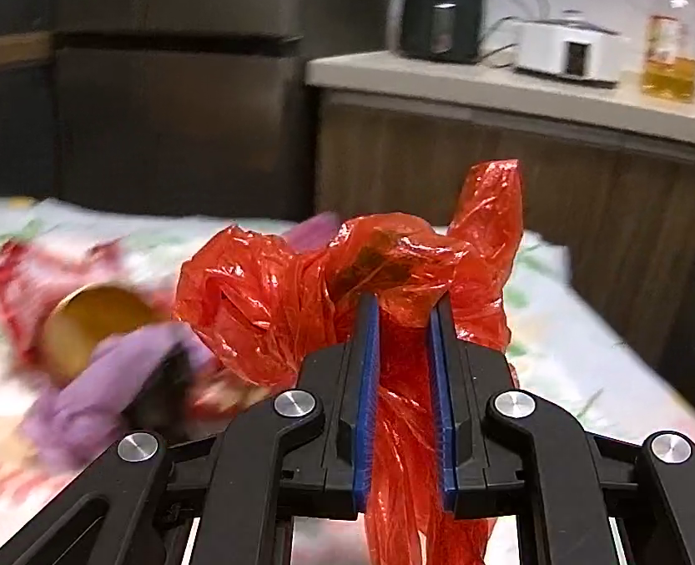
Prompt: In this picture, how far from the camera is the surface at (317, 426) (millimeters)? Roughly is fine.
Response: Around 81 mm.

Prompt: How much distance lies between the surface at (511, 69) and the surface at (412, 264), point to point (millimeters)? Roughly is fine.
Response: Around 1172 mm.

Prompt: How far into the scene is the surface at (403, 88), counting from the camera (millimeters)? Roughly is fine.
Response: Around 923 mm.

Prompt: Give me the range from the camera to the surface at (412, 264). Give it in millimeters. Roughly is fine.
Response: Around 133 mm.

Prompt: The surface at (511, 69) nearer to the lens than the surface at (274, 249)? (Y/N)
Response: N.

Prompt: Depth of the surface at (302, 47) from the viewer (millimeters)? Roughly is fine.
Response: Around 920 mm.

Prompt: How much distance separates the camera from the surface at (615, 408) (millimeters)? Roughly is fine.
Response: Around 342 mm.

